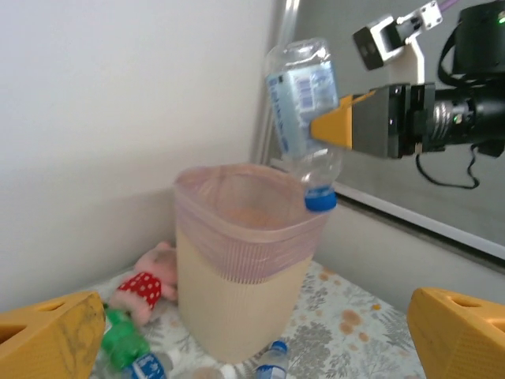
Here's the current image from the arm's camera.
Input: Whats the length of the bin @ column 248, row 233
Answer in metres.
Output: approximately 0.376 m
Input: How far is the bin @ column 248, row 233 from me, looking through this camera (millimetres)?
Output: approximately 432 mm
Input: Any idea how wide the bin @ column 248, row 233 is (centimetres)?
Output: approximately 24.4 cm
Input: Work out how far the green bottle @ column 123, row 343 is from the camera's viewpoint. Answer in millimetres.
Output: approximately 515 mm
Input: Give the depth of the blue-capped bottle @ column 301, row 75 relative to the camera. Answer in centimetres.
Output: approximately 27.7 cm
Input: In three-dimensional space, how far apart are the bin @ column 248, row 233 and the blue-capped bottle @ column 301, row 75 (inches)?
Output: approximately 9.0 in
